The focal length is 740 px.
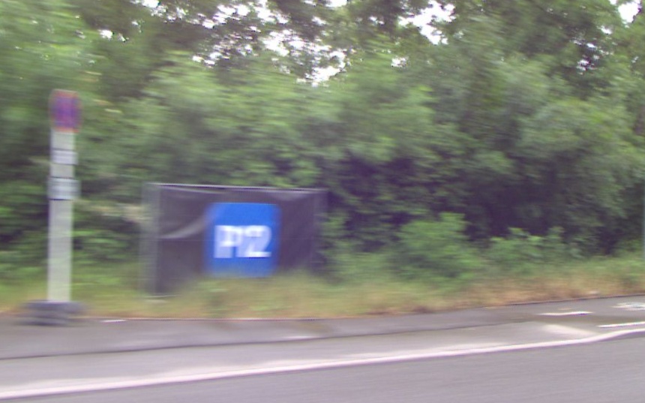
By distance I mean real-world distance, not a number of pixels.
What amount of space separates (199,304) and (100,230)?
2.53 metres

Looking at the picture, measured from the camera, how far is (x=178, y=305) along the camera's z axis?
11.3 m

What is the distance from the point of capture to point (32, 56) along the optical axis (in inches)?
472

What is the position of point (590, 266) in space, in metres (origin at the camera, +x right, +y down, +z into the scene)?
(5.88, 1.38, 16.42)

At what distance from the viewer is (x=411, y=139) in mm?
14676

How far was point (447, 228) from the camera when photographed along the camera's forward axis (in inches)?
567

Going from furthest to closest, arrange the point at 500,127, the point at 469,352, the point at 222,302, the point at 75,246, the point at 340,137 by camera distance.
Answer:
the point at 500,127
the point at 340,137
the point at 75,246
the point at 222,302
the point at 469,352

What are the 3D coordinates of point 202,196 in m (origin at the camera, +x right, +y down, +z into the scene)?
(-2.01, -0.08, 12.33)

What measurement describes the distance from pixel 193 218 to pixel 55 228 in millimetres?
2508

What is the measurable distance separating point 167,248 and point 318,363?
4.81 meters

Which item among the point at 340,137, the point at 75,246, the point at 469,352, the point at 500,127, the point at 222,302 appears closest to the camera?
the point at 469,352

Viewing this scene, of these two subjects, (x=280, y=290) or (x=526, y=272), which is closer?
(x=280, y=290)

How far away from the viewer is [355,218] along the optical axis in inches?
601

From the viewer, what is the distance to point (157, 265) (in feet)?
39.7

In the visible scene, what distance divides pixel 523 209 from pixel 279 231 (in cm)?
725

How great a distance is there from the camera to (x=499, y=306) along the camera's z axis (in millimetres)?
13170

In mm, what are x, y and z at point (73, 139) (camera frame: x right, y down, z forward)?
(-4467, -1066, 13136)

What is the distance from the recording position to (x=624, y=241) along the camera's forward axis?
2131 cm

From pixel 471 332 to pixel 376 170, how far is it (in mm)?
5017

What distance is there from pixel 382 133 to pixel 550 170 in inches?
198

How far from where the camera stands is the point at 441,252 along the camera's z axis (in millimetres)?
14001

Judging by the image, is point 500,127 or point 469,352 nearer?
point 469,352

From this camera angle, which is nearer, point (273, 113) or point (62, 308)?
point (62, 308)
